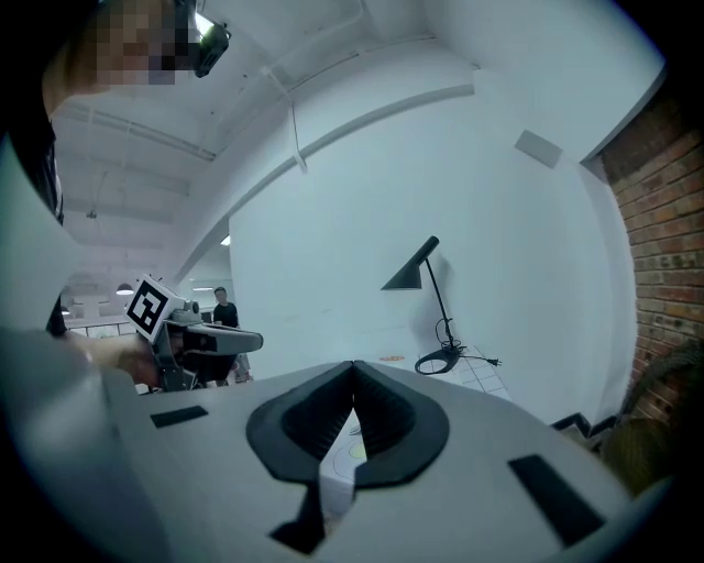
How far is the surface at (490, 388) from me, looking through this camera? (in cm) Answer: 34.0 cm
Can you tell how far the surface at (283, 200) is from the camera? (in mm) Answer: 1097 mm
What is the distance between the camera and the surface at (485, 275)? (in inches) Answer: 24.5 in
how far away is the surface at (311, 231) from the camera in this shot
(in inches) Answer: 38.9 in
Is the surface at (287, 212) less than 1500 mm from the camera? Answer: Yes
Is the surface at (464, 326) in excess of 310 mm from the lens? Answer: Yes
